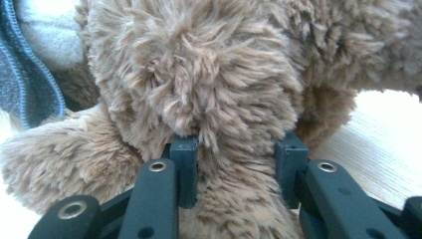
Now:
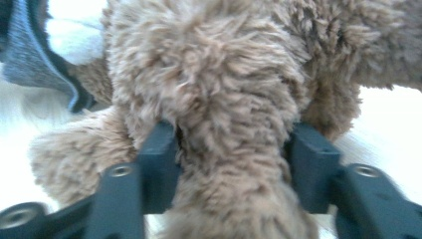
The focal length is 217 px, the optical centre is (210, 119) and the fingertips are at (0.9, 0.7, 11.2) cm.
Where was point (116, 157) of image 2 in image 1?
[101, 161]
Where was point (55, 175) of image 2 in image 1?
[30, 183]
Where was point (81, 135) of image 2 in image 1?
[61, 138]
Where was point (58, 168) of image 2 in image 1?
[33, 175]
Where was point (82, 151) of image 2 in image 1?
[61, 155]
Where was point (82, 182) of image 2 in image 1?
[61, 190]
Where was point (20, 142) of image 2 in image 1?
out of view
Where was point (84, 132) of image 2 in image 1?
[64, 134]
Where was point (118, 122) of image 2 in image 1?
[104, 123]
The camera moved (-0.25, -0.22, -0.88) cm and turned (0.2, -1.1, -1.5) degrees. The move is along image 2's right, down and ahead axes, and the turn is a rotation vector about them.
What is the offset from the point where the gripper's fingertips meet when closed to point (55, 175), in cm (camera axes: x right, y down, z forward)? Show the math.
Match in image 1: (30, 183)
Lens distortion: small
With the camera's turn undone = (30, 183) rotated by (-0.2, 1.1, 1.5) degrees = (35, 178)
Shift in x = 35 - 55 = -20 px
Pixels from centre = 35 - 210 = -175 px
Depth = (focal length * move right - pixels from centre * move ahead) / shift = (217 * (-0.25) - (-175) * (-0.88)) / (-20) = (-54.25 - 154) / (-20) = -208.25 / (-20) = 10.4 cm
Right of the camera = (x - centre x) * depth / focal length = (55 - 210) * 10.4 / 217 = -7.4 cm
Down from the camera = (y - centre y) * depth / focal length = (175 - 119) * 10.4 / 217 = 2.7 cm
From the fingertips = (right, down, depth) - fingertips = (-7.4, 2.7, 10.4) - (0.9, 0.7, 11.2) = (-8.3, 2.0, -0.8) cm
Would the fingertips close on that exact spot? no
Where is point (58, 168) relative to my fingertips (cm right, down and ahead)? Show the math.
Match in image 1: (33, 175)
Lens distortion: small
With the camera's turn undone = (33, 175) rotated by (-0.2, 1.1, 1.5) degrees = (38, 170)
Shift in x = 38 - 58 = -20 px
Pixels from centre = 38 - 210 = -172 px
Depth = (focal length * move right - pixels from centre * move ahead) / shift = (217 * (-0.25) - (-172) * (-0.88)) / (-20) = (-54.25 - 151.36) / (-20) = -205.61 / (-20) = 10.3 cm
Right of the camera = (x - centre x) * depth / focal length = (58 - 210) * 10.3 / 217 = -7.2 cm
Down from the camera = (y - centre y) * depth / focal length = (168 - 119) * 10.3 / 217 = 2.3 cm
From the fingertips = (right, down, depth) - fingertips = (-7.2, 2.3, 10.3) - (0.9, 0.7, 11.2) = (-8.1, 1.6, -0.9) cm
Would the fingertips close on that exact spot? no
